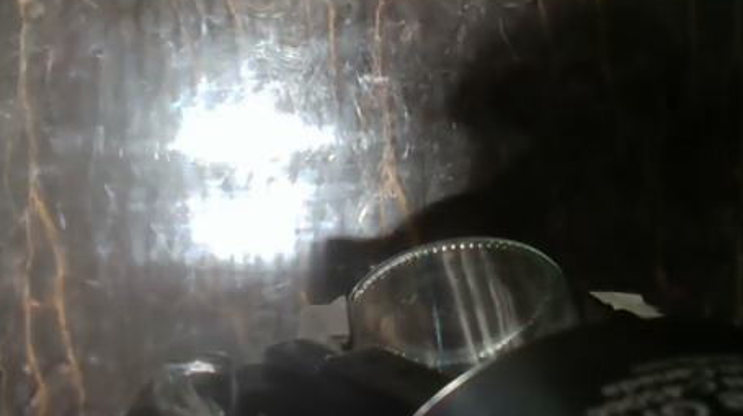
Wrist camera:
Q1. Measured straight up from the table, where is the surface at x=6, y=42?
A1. 0.0 inches

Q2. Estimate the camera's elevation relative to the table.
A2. 12.1 inches

